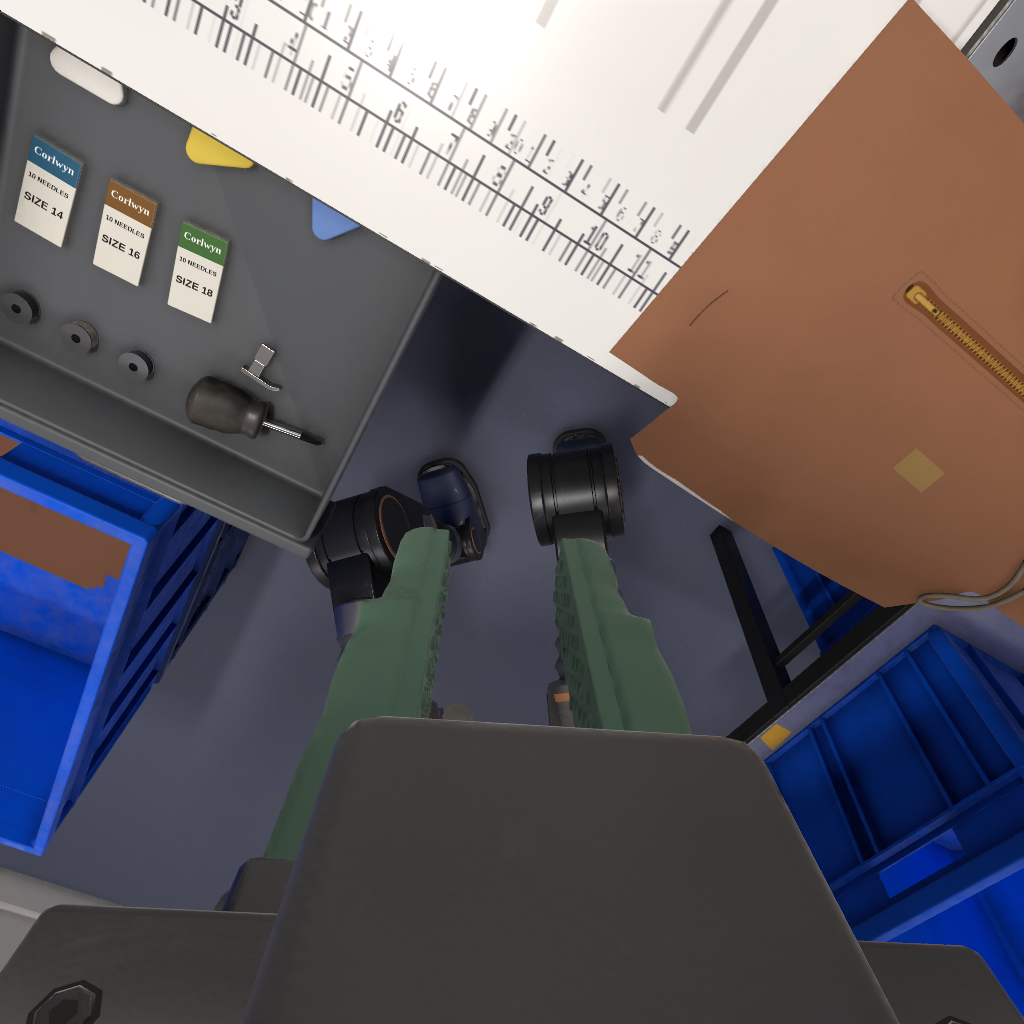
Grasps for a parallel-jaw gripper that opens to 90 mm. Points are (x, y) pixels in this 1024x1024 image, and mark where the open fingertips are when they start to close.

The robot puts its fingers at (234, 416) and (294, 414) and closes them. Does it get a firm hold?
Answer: No

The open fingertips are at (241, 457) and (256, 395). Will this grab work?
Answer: No

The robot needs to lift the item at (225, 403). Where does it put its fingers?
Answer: [[232, 440], [254, 370]]

